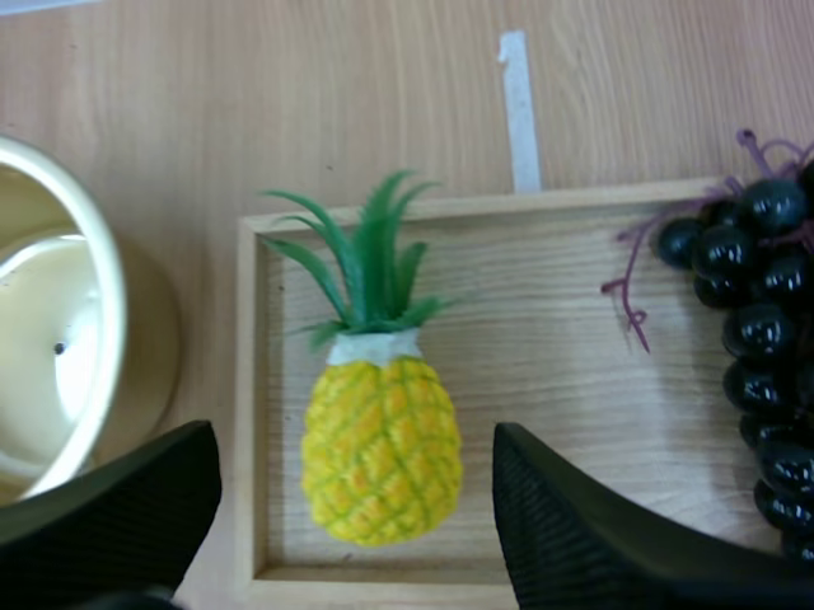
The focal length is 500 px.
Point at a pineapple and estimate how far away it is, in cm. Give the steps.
Position in the image: (383, 470)
Edges: (352, 234), (392, 543)
Span in pixels = sqrt((392 - 352)^2 + (543 - 234)^2) = 312 px
Real span ≈ 10.2 cm
Depth = focal length * real span / span in pixels = 500 * 10.2 / 312 = 16.3 cm
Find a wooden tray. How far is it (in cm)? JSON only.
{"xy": [541, 355], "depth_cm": 20.8}
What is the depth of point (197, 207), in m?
0.25
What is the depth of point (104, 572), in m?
0.07
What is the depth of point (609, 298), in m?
0.21
